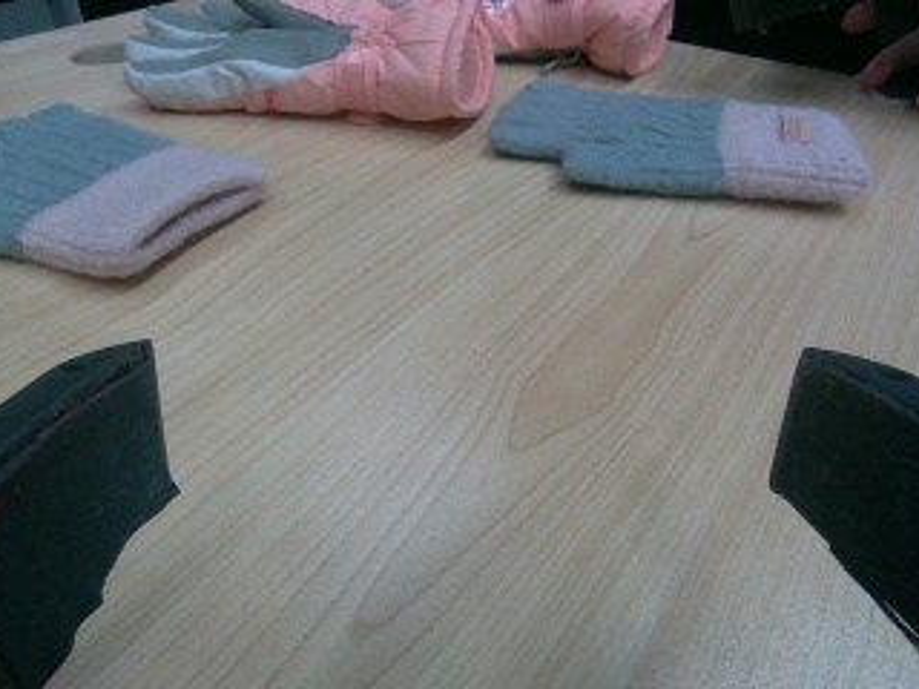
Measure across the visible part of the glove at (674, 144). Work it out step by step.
Physical size ≈ 15.4 cm
Edges: (492, 125), (869, 166)
Size in the image = √((869 − 492)² + (166 − 125)²) = 379 px
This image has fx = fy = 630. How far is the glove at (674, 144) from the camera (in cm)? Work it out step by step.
Depth = focal length × physical size / size in the image = 630 × 15.4 / 379 = 25.6 cm
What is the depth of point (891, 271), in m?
0.22
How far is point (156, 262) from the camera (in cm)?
22.5
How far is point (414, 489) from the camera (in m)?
0.15
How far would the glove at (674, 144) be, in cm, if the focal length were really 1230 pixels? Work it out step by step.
Depth = focal length × physical size / size in the image = 1230 × 15.4 / 379 = 50.0 cm
